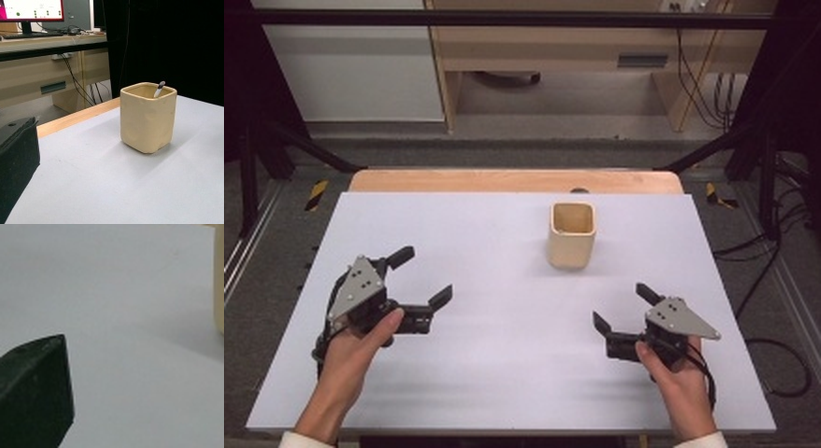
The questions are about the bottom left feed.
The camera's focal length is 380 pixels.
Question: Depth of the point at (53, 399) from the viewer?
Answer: ~89 mm.

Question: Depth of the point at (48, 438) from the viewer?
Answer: ~87 mm.

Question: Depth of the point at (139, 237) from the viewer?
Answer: ~461 mm.

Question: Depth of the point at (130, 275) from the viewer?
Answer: ~373 mm.

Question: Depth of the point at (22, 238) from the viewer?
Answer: ~485 mm.

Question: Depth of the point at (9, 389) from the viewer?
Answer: ~76 mm.

